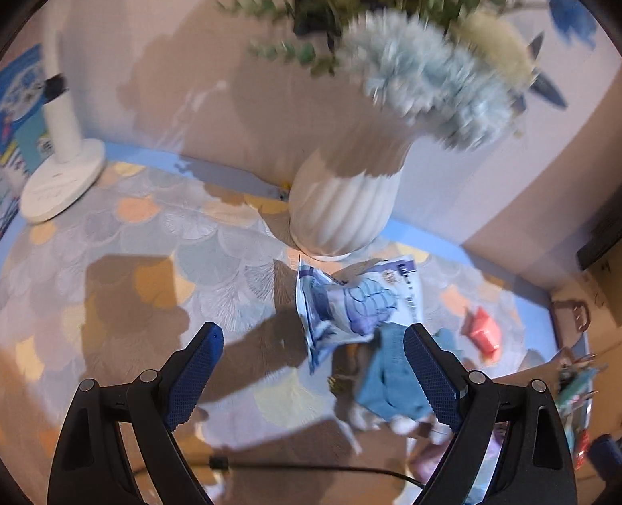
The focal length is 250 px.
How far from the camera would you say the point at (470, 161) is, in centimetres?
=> 22.7 cm.
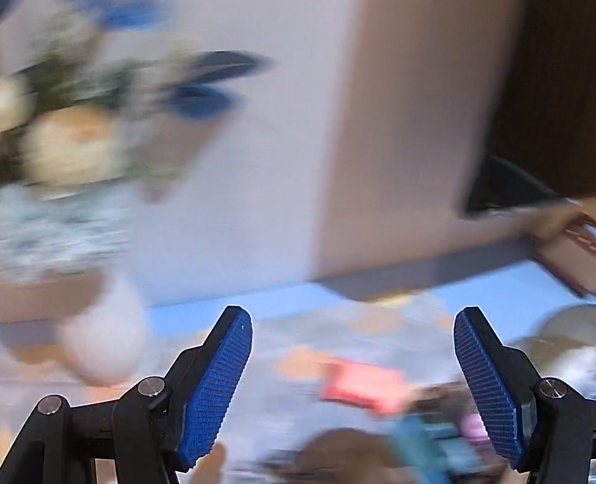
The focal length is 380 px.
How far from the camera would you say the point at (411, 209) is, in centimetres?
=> 42.7 cm.
